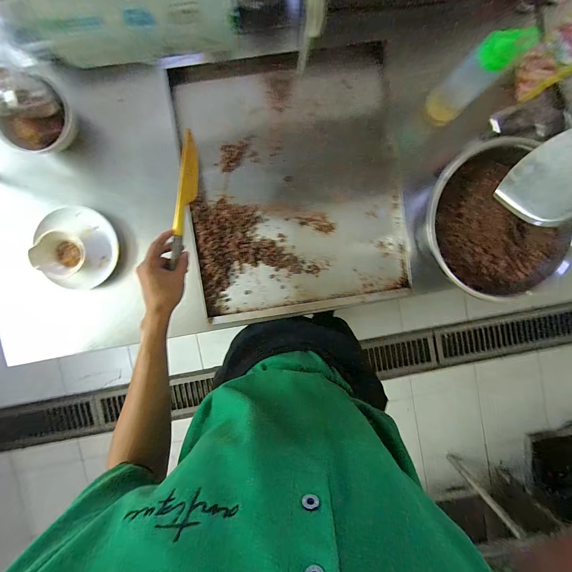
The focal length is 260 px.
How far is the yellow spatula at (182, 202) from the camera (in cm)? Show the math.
Edges: (189, 129), (172, 269)
Real span ≈ 28.3 cm
Span in pixels = √((189 − 172)² + (269 − 129)²) = 141 px
Depth = focal length × real span ÷ span in pixels = 260 × 28.3 ÷ 141 = 52.2 cm
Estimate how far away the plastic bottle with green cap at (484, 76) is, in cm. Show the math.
Edges: (428, 120), (532, 25)
Real span ≈ 31.1 cm
Span in pixels = √((532 − 428)² + (120 − 25)²) = 141 px
Depth = focal length × real span ÷ span in pixels = 260 × 31.1 ÷ 141 = 57.3 cm
